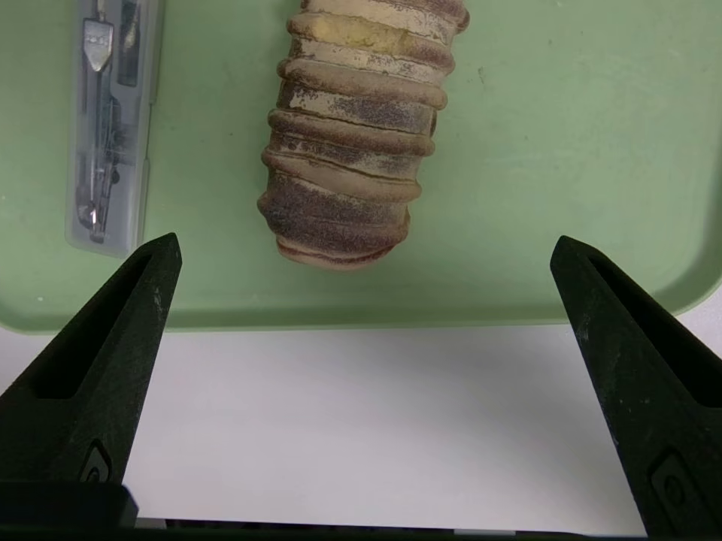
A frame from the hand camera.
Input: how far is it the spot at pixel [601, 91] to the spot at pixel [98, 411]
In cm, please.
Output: ~22.4 centimetres
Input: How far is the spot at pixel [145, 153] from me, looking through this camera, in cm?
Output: ~22.3 centimetres
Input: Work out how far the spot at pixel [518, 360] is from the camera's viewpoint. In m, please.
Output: ~0.258 metres
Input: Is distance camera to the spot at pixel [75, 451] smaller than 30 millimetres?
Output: No
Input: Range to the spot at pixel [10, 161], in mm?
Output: ~233 millimetres
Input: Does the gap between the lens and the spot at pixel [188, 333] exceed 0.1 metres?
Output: Yes
